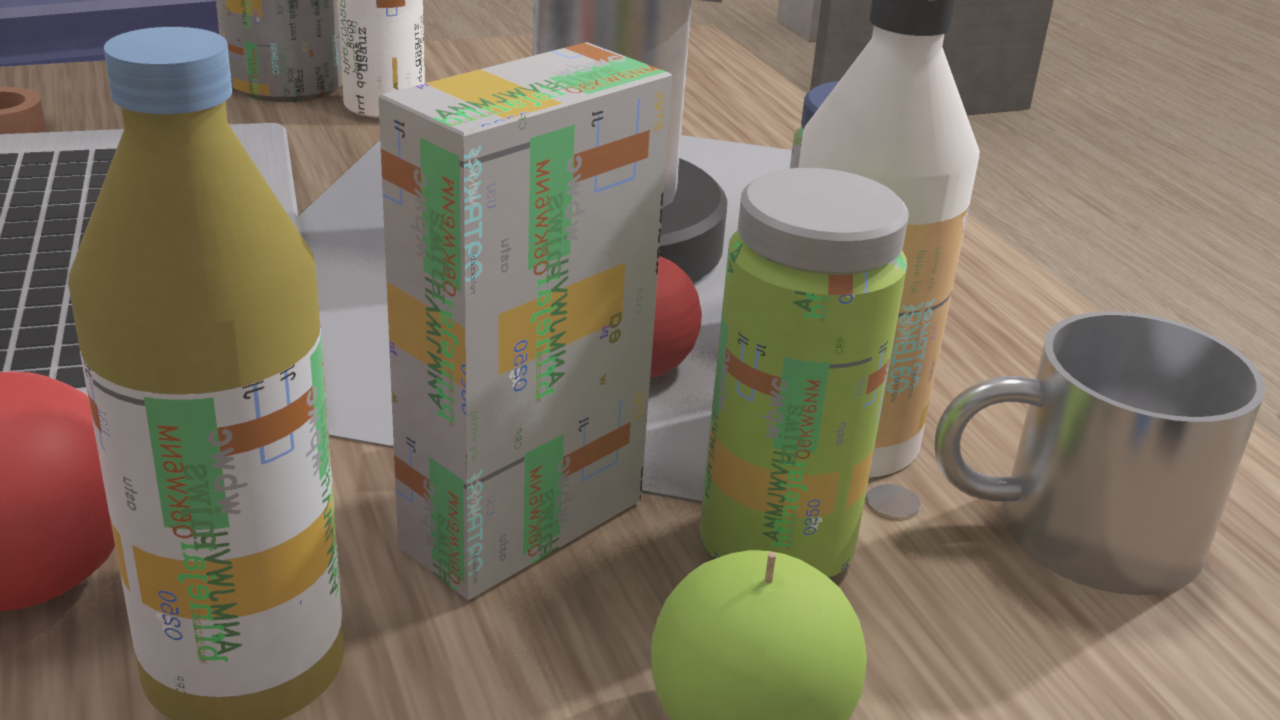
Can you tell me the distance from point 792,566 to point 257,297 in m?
0.179

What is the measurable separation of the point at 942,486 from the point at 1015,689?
0.384 feet

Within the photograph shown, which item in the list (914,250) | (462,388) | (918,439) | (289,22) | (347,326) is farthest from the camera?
(289,22)

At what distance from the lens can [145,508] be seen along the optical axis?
1.248 feet

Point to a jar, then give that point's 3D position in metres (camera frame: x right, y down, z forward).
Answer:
(802,364), at (0.054, 0.001, 0.440)

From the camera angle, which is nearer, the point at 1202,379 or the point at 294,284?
the point at 294,284

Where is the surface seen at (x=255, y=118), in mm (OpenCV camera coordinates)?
(-250, -157, 867)

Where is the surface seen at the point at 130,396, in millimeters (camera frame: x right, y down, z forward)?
(-138, 10, 360)

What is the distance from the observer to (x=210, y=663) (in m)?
0.408

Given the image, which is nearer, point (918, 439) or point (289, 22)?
point (918, 439)

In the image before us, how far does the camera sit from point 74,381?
0.564 meters

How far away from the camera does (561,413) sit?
0.475m

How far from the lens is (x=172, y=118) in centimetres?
34.0

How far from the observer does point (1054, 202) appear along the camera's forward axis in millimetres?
2689

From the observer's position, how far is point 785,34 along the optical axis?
3554 millimetres

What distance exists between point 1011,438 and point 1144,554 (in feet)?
0.351

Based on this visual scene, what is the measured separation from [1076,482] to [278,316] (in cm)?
29.7

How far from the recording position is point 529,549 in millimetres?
494

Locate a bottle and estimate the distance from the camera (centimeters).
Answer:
(207, 398), 36.0 centimeters
